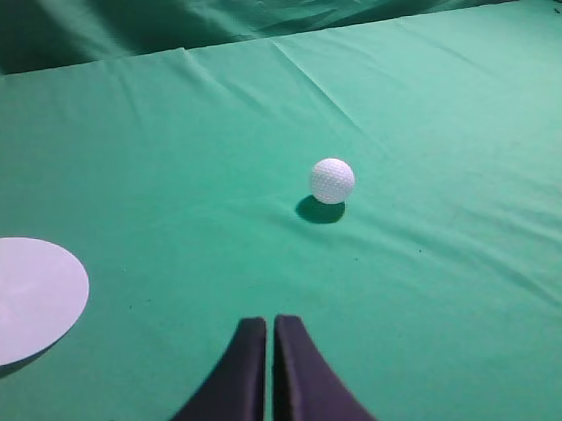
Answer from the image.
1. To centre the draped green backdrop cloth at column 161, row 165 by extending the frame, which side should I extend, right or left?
Left
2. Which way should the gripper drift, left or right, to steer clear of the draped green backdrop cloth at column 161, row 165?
Right
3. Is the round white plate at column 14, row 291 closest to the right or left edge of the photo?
Left
